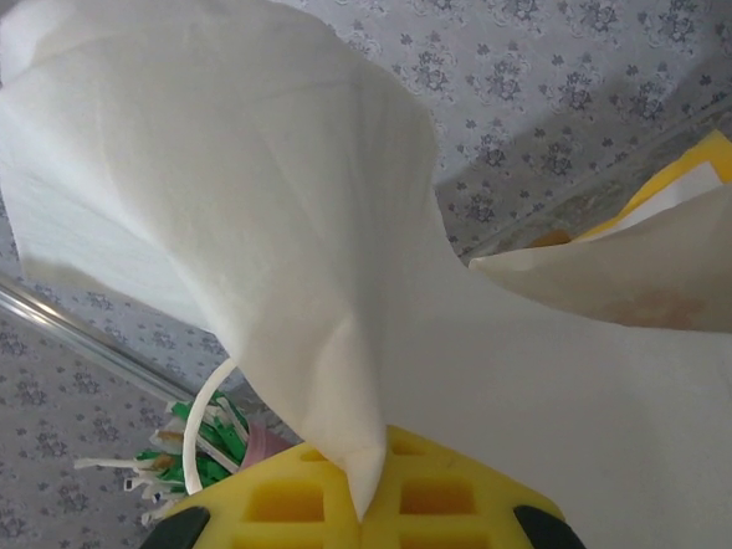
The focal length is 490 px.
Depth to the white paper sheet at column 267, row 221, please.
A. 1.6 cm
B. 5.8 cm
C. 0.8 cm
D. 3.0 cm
B
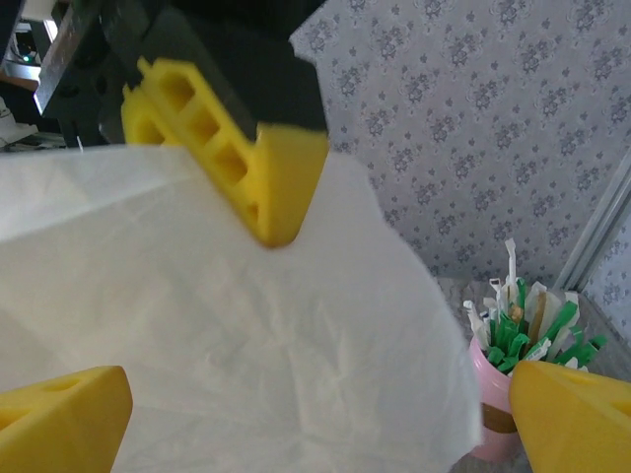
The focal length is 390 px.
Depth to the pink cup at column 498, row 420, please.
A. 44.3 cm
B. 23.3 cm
A
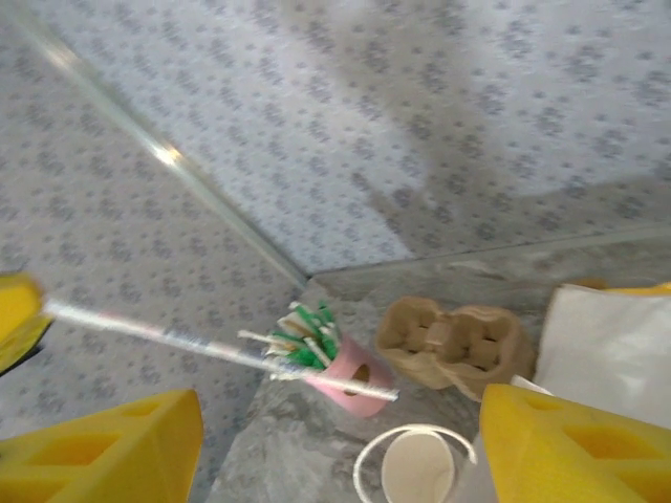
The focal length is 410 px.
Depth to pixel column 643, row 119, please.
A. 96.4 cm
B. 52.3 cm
B
